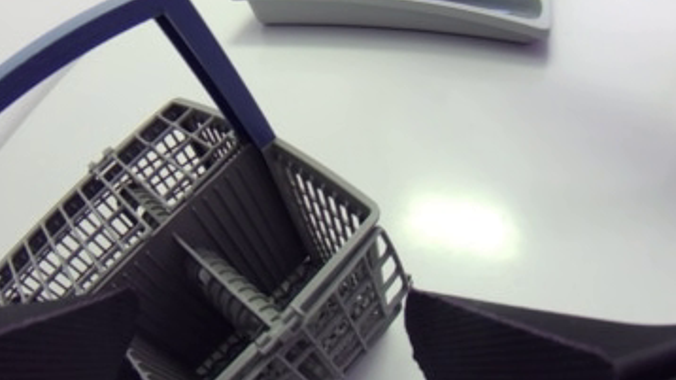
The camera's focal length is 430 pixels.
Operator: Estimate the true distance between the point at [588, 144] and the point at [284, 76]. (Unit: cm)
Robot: 29.6
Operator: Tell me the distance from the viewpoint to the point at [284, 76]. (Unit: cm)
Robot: 42.5
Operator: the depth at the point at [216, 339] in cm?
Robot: 22.8
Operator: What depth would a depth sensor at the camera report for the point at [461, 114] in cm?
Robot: 34.6
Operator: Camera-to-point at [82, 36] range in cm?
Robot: 10.4
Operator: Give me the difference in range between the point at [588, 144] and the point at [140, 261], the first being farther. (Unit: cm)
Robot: 12.8
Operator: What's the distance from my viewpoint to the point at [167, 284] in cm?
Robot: 18.8
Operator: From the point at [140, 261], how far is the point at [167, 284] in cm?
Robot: 2.1
